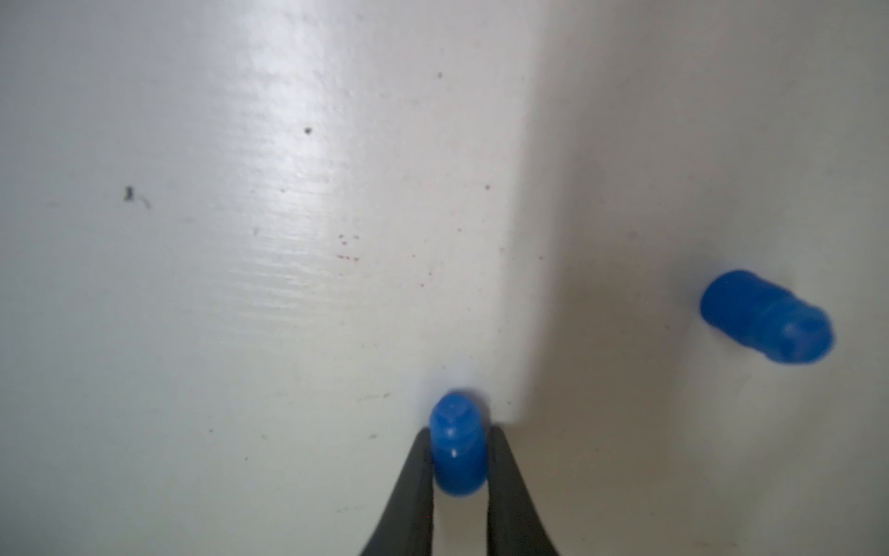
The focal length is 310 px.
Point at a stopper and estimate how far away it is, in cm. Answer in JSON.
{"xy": [457, 450], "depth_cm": 8.0}
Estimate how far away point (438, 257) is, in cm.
7.7
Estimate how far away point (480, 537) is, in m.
0.12
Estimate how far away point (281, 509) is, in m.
0.11
